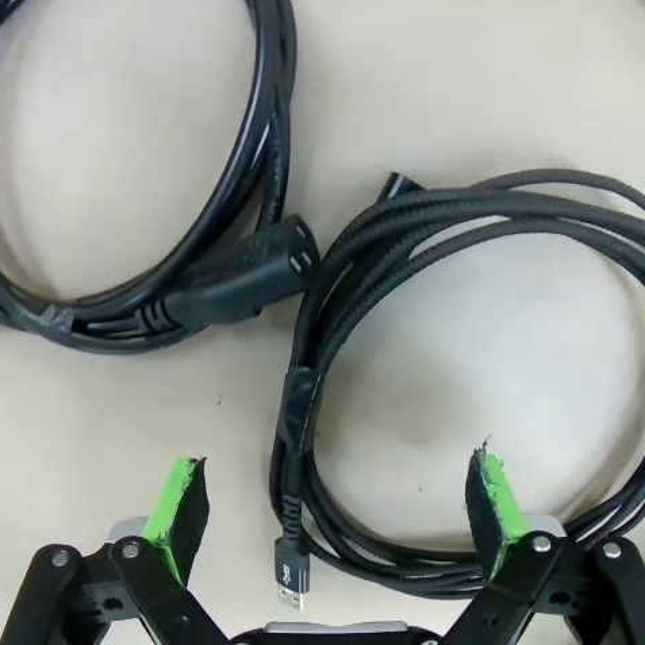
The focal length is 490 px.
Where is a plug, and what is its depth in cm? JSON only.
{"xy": [268, 267], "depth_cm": 12.3}
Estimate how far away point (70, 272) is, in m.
0.156
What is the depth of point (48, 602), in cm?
7.4
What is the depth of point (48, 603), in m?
0.074
